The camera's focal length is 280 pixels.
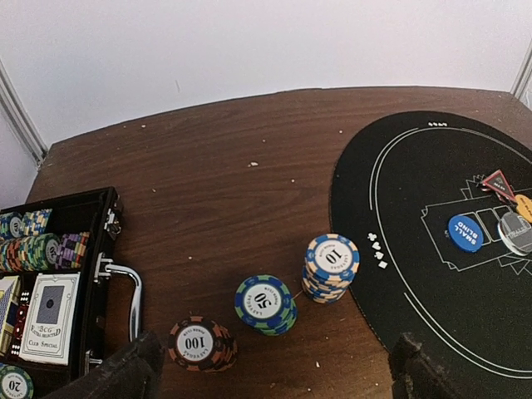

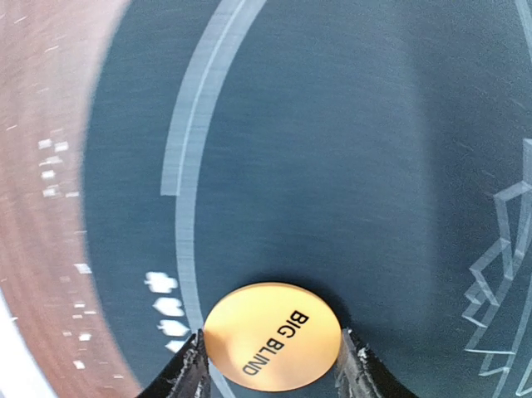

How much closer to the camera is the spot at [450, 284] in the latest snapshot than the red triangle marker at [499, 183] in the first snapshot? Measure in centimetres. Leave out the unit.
21.3
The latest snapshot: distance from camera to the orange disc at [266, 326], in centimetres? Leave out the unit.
8.8
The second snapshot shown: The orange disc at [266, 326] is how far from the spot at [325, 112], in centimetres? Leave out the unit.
7.3
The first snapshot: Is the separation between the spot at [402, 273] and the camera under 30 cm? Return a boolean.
True
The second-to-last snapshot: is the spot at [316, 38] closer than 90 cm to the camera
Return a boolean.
True
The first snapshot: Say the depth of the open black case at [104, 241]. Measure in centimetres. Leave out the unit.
24.4
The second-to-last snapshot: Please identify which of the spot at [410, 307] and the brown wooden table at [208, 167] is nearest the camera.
spot at [410, 307]
